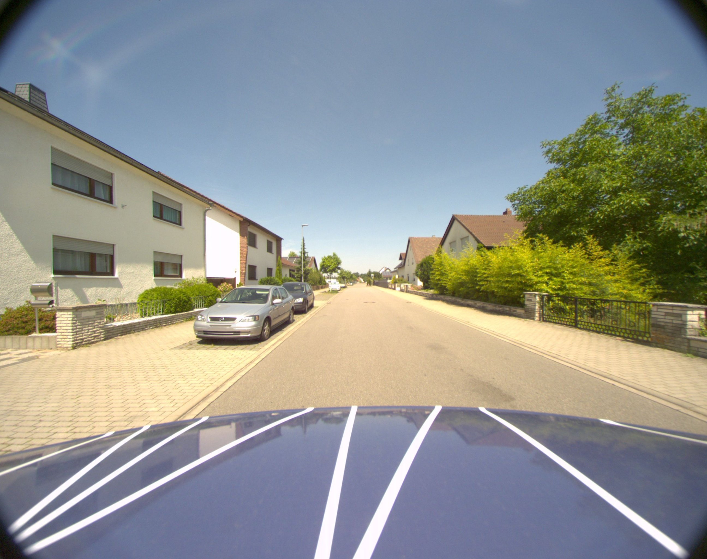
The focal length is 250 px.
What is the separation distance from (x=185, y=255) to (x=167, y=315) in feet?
21.4

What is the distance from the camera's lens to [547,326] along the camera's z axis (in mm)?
8330

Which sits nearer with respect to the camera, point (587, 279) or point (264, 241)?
point (587, 279)

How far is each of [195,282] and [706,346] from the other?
53.4ft

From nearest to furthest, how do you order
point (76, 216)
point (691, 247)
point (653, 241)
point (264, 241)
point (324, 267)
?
point (76, 216) < point (691, 247) < point (653, 241) < point (264, 241) < point (324, 267)

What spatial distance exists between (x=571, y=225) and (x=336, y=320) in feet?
41.6

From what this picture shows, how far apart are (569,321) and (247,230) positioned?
2073 centimetres

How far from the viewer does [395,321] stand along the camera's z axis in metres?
10.1

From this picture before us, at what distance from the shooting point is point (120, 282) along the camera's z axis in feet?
32.7

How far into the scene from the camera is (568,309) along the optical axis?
8948mm

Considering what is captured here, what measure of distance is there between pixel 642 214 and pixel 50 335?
70.5ft

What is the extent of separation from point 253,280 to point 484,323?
63.1 feet

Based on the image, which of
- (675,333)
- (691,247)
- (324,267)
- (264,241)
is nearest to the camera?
(675,333)

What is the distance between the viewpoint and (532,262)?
9795 mm

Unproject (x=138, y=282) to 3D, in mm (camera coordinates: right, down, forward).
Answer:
(-9389, -13, 10773)

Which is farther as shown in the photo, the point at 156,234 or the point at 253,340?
the point at 156,234

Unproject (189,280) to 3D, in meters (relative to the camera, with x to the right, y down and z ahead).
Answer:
(-9.33, -0.12, 13.96)

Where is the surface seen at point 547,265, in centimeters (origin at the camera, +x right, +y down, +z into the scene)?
(700, -58, 901)

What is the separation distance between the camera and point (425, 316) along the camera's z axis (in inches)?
458

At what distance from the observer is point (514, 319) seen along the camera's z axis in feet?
32.3

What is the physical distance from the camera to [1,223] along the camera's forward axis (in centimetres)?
667

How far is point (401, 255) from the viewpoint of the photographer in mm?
51517

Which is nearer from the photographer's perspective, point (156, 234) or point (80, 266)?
point (80, 266)
